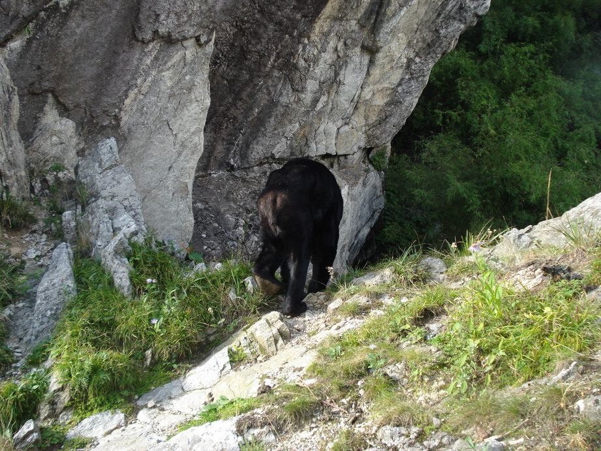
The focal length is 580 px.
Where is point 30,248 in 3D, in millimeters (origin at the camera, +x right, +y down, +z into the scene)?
(-2881, 251, 6205)

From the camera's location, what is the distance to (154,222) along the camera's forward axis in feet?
24.8

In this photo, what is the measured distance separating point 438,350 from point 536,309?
0.74m

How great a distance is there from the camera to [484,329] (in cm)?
409

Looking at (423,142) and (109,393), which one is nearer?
(109,393)

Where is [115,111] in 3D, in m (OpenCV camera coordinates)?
(-2.30, -1.42, 7.20)

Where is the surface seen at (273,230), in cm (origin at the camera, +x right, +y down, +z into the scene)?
(-27, 5, 590)

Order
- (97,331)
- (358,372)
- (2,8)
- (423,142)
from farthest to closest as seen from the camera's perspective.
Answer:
(423,142) > (2,8) > (97,331) > (358,372)

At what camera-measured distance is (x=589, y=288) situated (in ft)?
14.2

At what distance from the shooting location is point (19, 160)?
6.53 meters

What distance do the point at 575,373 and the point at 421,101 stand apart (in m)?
10.7

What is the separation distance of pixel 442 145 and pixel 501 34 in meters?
3.81

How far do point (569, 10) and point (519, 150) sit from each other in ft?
18.5

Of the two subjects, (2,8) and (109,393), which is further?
(2,8)

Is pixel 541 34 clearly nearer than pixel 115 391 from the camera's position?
No

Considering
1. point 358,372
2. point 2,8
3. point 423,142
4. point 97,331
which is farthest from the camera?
point 423,142

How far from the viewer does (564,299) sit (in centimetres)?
415

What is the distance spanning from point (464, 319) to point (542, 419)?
106 centimetres

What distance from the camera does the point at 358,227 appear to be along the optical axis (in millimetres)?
10726

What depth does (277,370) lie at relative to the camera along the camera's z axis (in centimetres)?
456

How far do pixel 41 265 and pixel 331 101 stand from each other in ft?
17.9

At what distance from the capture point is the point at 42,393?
14.9ft

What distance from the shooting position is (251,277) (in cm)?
600
